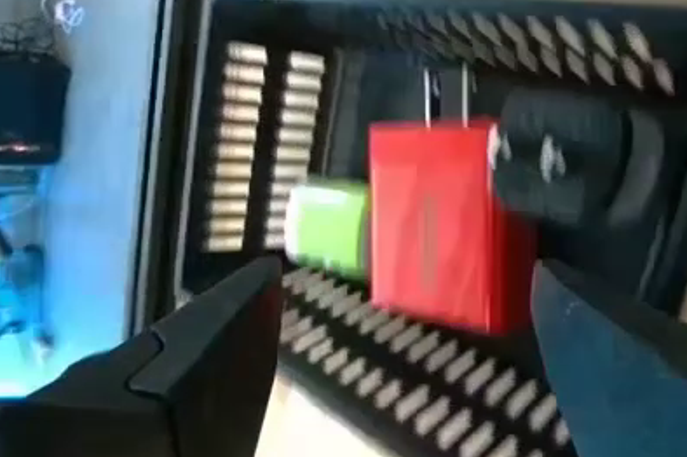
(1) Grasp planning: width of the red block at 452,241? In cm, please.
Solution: 4.6
